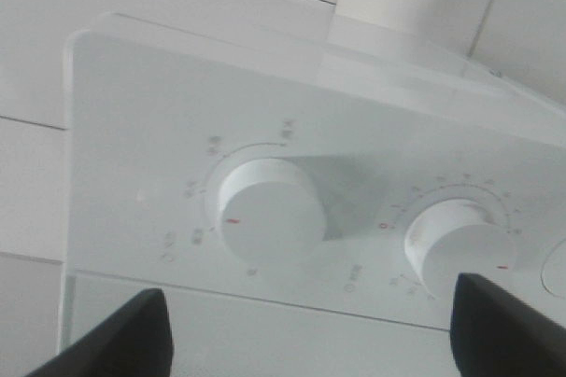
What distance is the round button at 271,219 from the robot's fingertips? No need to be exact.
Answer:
Around 0.05 m
